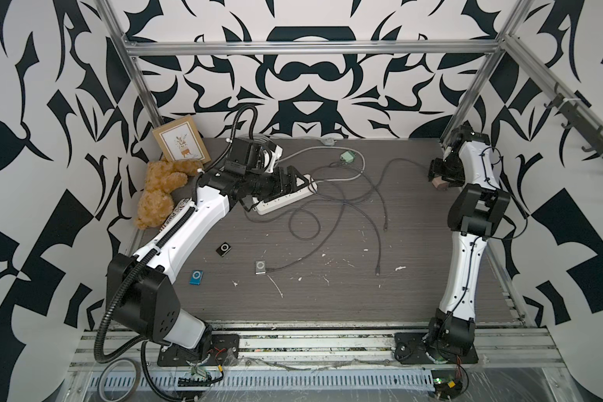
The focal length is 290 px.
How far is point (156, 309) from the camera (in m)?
0.413
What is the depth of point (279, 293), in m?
0.847
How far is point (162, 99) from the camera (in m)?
1.109
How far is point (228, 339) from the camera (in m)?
0.765
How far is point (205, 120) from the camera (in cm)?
119.1
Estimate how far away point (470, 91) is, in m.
1.066
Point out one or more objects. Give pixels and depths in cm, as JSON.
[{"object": "dark usb cable yellow charger", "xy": [346, 202], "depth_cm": 103.0}, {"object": "framed plant picture", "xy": [179, 139], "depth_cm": 107.0}, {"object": "black mp3 player", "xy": [224, 248], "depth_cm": 92.1}, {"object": "tan teddy bear", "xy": [163, 177], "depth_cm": 99.0}, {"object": "blue mp3 player", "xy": [196, 276], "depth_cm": 86.5}]
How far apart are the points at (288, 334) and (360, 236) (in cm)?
36.7
